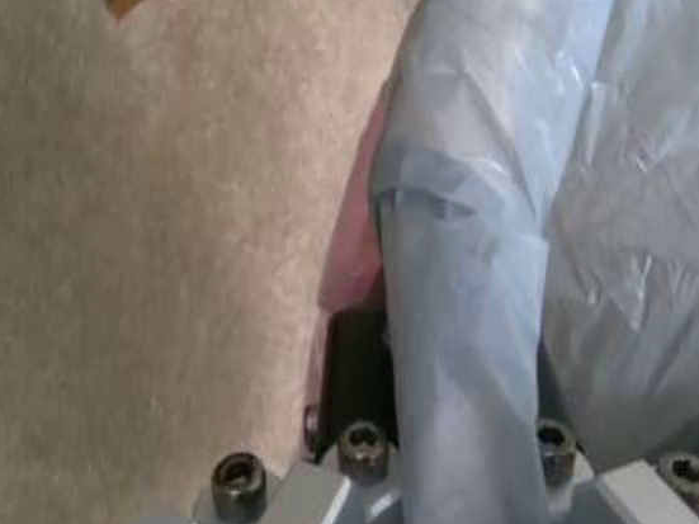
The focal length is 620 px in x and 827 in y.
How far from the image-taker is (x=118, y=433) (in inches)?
17.07

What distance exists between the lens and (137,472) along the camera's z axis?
0.440 metres

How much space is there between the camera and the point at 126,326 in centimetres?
44.7

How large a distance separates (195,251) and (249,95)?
5.08 inches

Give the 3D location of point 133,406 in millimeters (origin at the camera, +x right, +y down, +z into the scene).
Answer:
(-154, 78, 445)

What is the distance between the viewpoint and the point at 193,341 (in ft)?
1.607

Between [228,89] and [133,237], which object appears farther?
[228,89]

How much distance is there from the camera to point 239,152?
54.9cm

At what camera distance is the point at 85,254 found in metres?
0.431

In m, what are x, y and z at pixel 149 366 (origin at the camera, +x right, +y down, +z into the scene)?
(-0.147, 0.058, 0.458)

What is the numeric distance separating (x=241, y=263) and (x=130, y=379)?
12.8 centimetres

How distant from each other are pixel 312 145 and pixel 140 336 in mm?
244

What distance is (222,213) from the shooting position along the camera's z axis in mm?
528

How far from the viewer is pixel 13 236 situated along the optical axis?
395mm

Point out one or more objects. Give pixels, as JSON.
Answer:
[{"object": "bag", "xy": [667, 156]}]

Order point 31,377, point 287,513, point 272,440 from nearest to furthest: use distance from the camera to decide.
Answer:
point 287,513 → point 31,377 → point 272,440

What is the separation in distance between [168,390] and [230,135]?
0.577ft

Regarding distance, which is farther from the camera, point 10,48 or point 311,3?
point 311,3
